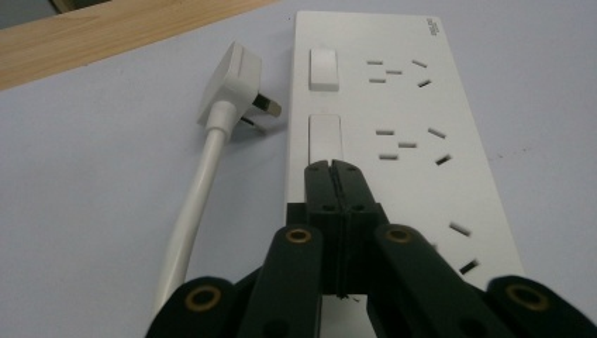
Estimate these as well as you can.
Using depth, how far is the spot at (x=26, y=176) from the spot at (x=213, y=231)?
Options: 5 cm | 10 cm | 1 cm | 2 cm
10 cm
If you measured from the camera, how much farther would the spot at (x=180, y=147) be than the spot at (x=213, y=231)? In centimetres, please. A rough figure will do.
2 cm.
What depth does the camera see the spot at (x=300, y=141) at?
Options: 18 cm | 13 cm
13 cm
